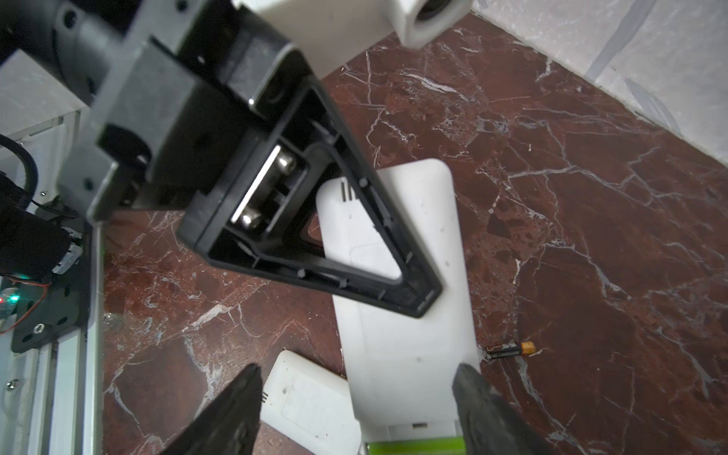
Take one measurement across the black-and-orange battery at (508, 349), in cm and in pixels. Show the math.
Actual size ~ 4.2 cm
Endpoints: (485, 352), (535, 347)
Size in pixels = sqrt((535 - 485)**2 + (352 - 347)**2) = 50 px
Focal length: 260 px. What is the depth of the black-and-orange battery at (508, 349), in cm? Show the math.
Depth = focal length * actual size / size in pixels = 260 * 4.2 / 50 = 21.8 cm
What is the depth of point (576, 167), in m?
0.316
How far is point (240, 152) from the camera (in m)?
0.077
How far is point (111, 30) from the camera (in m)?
0.084
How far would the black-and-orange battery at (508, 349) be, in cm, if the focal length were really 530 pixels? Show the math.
Depth = focal length * actual size / size in pixels = 530 * 4.2 / 50 = 44.5 cm
